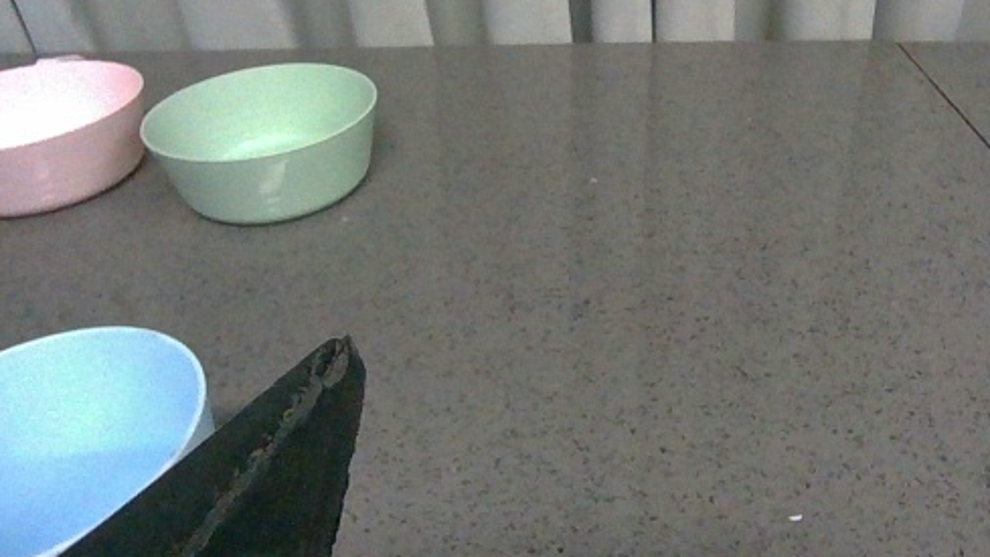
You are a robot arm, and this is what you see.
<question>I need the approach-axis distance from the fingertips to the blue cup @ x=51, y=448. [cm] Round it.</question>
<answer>The blue cup @ x=51, y=448 is 8 cm ahead.</answer>
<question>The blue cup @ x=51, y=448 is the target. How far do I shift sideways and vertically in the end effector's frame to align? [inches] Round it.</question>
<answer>The sideways and vertical offset from the gripper's axis to the blue cup @ x=51, y=448 is 6 in to the left and 4 in down.</answer>
